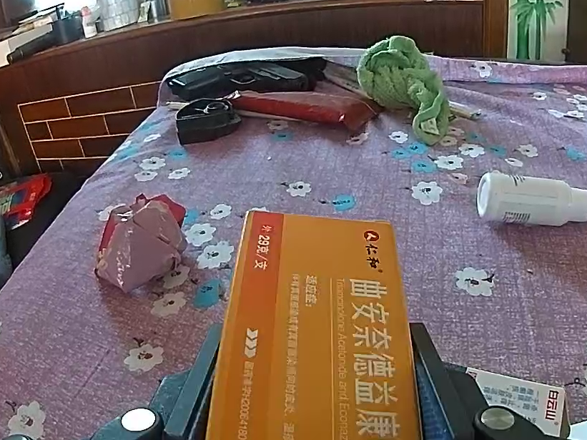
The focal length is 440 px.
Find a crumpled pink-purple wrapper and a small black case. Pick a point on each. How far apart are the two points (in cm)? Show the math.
Crumpled pink-purple wrapper: pixel (141, 246), depth ≈ 23.8 cm
Small black case: pixel (207, 121), depth ≈ 42.6 cm
Gap across the image ≈ 11.5 cm
Depth gap = 42.6 − 23.8 = 18.8 cm
Straight-line distance = √(gap across the image² + depth gap²) = √(11.5² + 18.8²) = 22.0 cm
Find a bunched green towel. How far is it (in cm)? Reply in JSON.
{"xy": [404, 85], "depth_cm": 42.5}
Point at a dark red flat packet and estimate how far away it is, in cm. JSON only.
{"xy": [304, 108], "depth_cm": 41.8}
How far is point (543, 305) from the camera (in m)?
0.210
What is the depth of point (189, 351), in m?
0.206
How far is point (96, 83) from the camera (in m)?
0.823
